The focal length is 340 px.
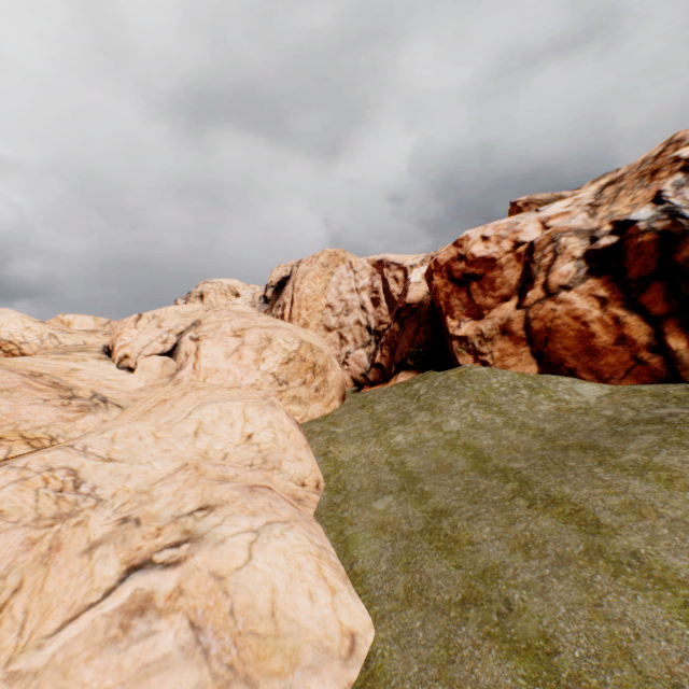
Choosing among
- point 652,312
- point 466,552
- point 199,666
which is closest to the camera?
point 199,666

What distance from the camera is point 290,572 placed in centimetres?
820

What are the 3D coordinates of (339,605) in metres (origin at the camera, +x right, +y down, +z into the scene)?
(-0.11, 5.97, 7.88)

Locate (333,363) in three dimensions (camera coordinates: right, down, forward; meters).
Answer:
(-1.00, 1.66, 30.42)

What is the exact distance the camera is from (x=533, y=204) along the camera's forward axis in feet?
137

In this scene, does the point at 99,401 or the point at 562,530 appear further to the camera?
the point at 99,401

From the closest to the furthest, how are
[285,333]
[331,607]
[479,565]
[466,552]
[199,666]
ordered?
[199,666] → [331,607] → [479,565] → [466,552] → [285,333]

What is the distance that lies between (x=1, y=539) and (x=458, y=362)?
2453cm

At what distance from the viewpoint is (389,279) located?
178ft

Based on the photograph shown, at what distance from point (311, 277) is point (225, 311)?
3700cm

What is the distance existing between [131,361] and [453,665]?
3110cm

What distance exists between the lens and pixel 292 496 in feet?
44.0

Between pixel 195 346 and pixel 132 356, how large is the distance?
226 inches

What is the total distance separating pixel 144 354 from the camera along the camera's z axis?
2950cm

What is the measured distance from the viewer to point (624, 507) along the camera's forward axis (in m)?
9.26

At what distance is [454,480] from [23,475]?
14168 mm

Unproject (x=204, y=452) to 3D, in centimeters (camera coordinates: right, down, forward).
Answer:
(-562, 433, 1378)

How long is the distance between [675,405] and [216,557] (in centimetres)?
1853

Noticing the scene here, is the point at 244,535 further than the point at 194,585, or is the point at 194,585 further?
the point at 244,535

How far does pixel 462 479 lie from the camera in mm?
13383

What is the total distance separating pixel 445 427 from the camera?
18906 mm

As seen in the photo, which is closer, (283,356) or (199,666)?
(199,666)

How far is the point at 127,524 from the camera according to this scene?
8.86 meters
